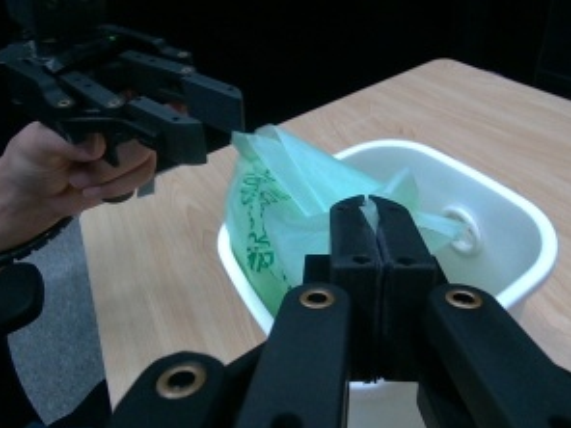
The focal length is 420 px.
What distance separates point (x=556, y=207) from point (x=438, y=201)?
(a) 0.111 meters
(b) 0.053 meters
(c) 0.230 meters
c
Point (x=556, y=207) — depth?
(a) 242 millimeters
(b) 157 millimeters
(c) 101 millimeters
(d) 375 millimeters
d
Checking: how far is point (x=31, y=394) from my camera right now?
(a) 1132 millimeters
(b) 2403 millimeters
a
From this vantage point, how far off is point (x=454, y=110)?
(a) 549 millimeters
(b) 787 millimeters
a
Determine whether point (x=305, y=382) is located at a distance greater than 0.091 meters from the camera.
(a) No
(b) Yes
a
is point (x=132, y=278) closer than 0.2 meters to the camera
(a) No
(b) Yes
a
